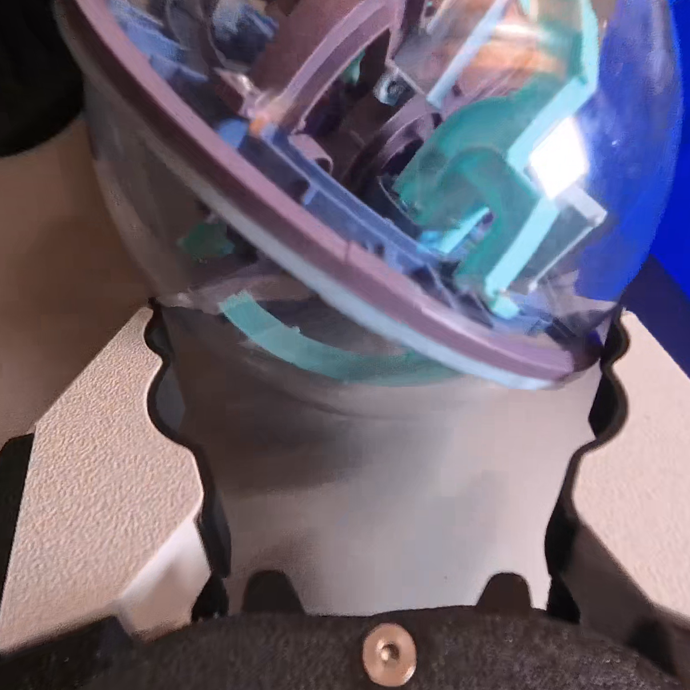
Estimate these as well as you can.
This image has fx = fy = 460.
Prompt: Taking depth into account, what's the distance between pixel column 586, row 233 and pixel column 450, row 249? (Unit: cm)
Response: 3.0cm

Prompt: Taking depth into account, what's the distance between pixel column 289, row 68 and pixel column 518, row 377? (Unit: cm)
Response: 7.0cm

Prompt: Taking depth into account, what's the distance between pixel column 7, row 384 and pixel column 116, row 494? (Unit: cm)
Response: 14.0cm

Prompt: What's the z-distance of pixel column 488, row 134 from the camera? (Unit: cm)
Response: 7.9cm

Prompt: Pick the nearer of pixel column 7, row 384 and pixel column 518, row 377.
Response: pixel column 518, row 377

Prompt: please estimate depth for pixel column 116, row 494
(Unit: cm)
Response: 7.6cm

